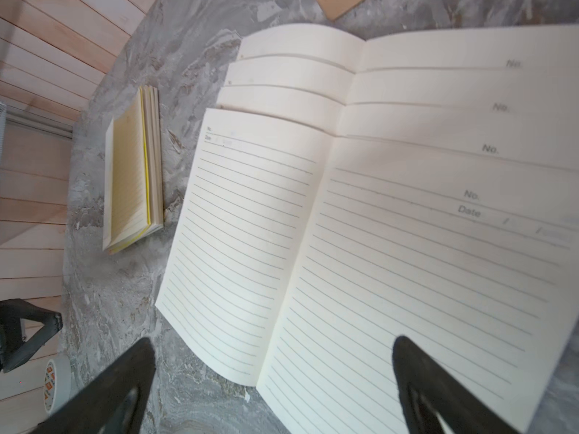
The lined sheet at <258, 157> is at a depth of 9 in.
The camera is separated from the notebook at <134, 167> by 14 in.
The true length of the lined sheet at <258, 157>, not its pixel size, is 8 in.
